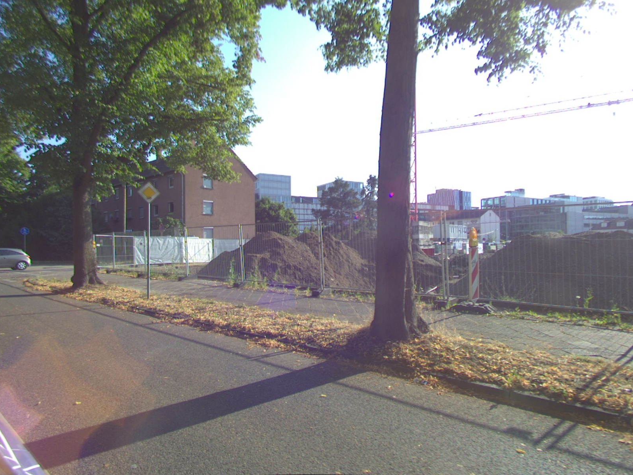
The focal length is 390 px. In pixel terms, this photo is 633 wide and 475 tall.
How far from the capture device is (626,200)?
647cm

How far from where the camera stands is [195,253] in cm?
2964

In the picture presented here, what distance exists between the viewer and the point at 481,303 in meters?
7.87

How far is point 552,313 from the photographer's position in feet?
23.5

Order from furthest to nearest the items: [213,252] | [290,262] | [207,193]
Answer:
[207,193]
[213,252]
[290,262]

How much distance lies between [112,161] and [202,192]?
1165 inches

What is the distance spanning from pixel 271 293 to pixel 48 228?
35.4m

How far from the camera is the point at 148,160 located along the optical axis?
51.7ft

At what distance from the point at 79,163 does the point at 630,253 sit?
61.0 feet

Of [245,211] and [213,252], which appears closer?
[213,252]

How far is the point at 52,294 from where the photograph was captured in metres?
12.5

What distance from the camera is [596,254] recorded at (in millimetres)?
14276

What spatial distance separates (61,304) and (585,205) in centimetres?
1192

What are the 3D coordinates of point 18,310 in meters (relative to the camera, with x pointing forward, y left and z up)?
(9.08, 6.92, -1.65)

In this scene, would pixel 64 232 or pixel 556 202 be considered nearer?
pixel 556 202

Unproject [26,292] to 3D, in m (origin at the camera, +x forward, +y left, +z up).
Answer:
(13.07, 9.68, -1.78)

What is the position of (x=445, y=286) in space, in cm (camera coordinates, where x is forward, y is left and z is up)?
(2099, -681, -251)

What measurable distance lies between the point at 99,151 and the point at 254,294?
251 inches

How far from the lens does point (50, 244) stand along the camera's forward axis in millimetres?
35802

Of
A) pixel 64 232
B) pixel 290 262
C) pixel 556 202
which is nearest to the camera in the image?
pixel 556 202

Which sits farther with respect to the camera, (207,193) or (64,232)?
(207,193)

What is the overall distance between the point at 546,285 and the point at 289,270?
1148cm

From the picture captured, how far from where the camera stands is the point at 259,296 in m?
10.4
